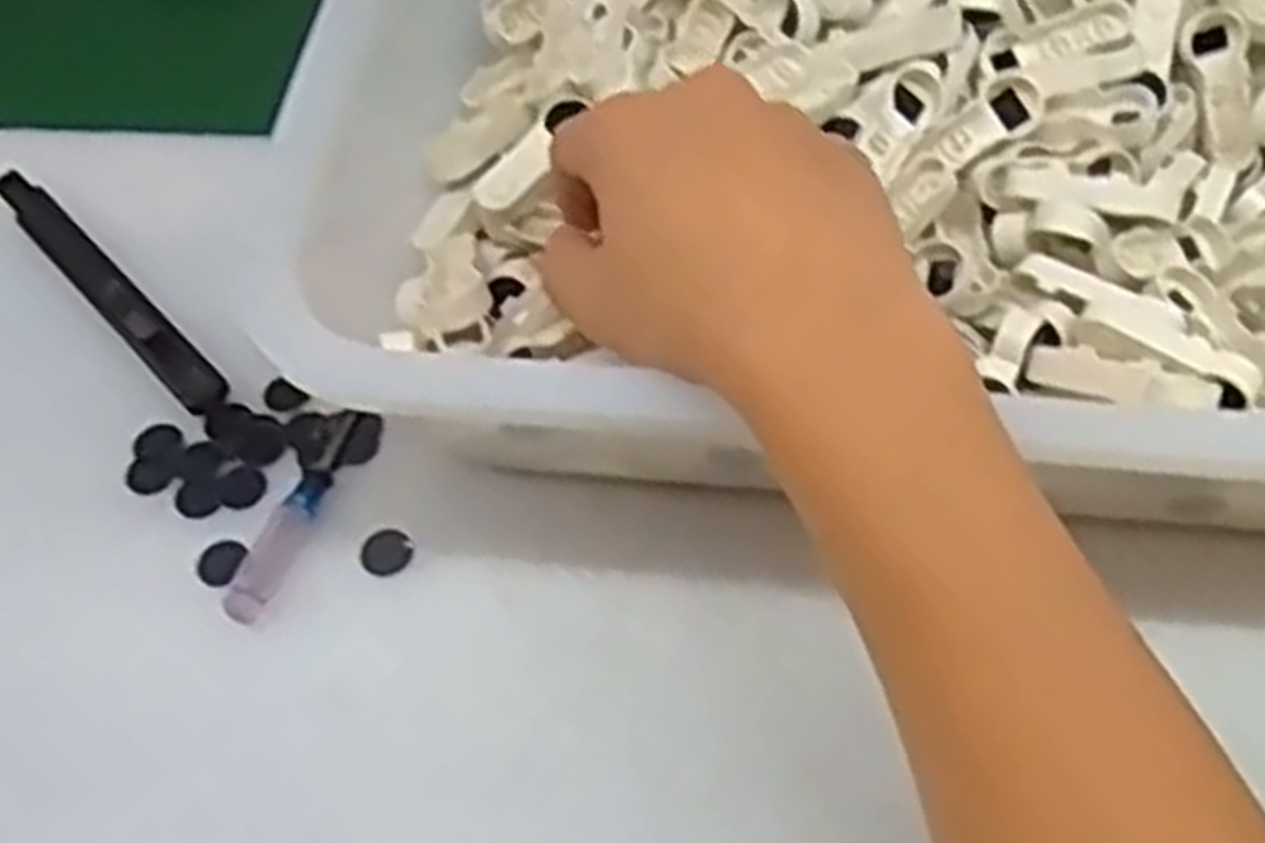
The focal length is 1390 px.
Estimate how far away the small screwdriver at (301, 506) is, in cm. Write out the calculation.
Opposite edges: (367, 415), (233, 619)
True span across the view ≈ 7.2 cm
Span in pixels = √((367 - 233)² + (619 - 415)²) = 244 px
Depth = focal length × true span / span in pixels = 1390 × 7.2 / 244 = 41.0 cm
